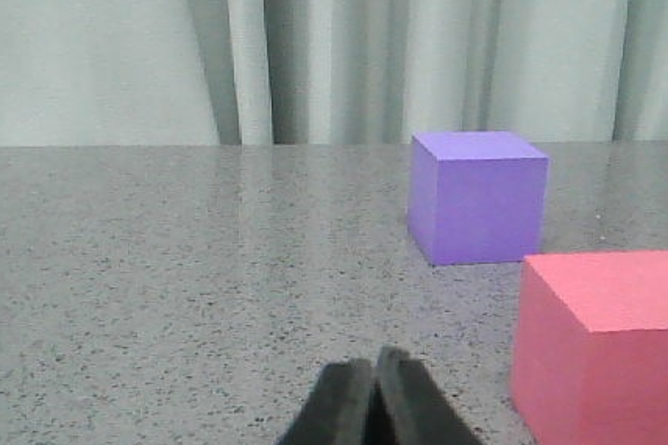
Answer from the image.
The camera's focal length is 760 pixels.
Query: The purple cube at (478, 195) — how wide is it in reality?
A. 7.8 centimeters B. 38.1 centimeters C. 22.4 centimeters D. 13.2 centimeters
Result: A
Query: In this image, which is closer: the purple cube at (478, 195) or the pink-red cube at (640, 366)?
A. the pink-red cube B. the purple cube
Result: A
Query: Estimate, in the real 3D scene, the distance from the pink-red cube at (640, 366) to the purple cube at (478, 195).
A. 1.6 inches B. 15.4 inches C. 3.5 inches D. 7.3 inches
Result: D
